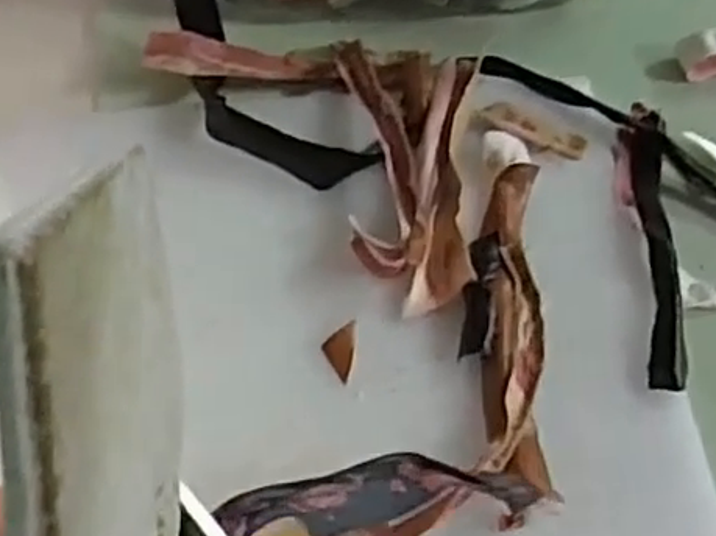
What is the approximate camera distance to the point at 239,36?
46.0 centimetres

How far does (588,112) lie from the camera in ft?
1.345

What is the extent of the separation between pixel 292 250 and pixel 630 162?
140 millimetres

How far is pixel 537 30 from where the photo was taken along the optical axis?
0.449 metres

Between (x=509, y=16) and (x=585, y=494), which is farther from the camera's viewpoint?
(x=509, y=16)

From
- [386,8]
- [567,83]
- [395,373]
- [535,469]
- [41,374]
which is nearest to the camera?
[41,374]

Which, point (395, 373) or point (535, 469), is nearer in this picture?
point (535, 469)

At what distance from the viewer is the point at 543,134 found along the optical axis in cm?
40.2

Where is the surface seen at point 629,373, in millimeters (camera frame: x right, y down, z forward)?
(92, 36, 335)

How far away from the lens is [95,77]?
45.0 centimetres

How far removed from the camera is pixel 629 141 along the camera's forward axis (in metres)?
0.401

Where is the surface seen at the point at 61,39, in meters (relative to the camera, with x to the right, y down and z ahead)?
(-0.141, -0.109, 0.469)

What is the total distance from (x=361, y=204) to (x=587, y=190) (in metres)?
0.088

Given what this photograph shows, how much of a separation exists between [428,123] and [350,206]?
0.157ft

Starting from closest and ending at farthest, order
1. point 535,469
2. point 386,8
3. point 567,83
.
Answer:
point 535,469
point 567,83
point 386,8

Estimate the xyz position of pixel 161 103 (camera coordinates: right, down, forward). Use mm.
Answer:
(-87, -73, 436)

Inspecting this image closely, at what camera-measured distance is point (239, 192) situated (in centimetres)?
38.9

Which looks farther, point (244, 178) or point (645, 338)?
point (244, 178)

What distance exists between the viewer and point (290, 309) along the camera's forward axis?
1.168 feet

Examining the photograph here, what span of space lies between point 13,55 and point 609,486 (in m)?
0.333

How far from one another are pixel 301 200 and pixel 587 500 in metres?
0.158

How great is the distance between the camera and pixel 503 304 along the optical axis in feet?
1.145

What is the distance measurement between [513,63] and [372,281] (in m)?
0.133
